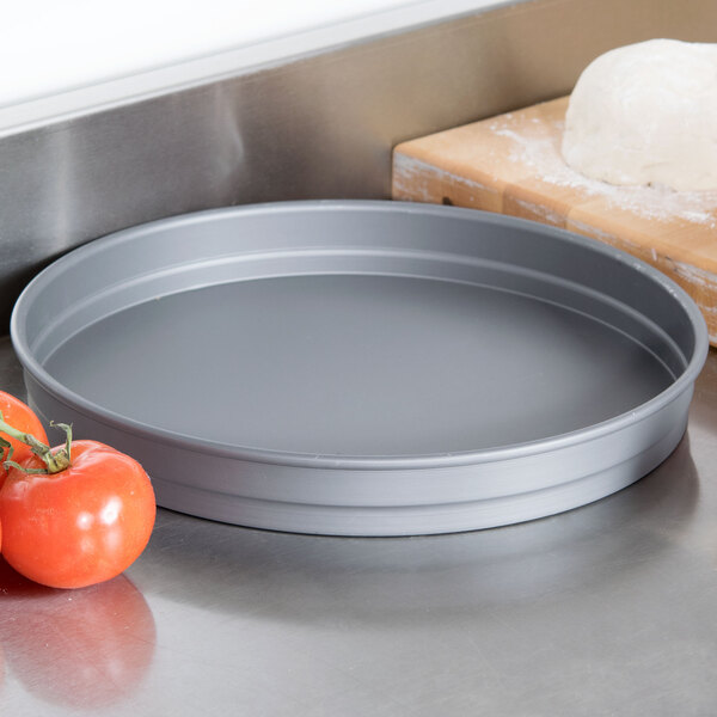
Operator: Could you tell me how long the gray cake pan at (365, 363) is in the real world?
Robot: About 37.3 cm
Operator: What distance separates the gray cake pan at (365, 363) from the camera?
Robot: About 104.7 cm
